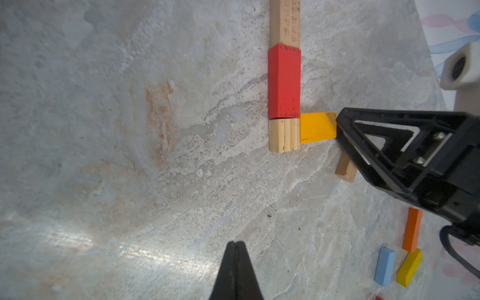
Figure out whether the short natural block at (283, 135) or the orange block at (413, 229) is nearer the camera.
a: the orange block
b: the short natural block
Answer: b
What's the grasp width for the short natural block at (283, 135)?
Answer: 1.3 inches
Report the depth value at the light blue block at (384, 265).
a: 12.3 inches
b: 8.8 inches
Answer: a
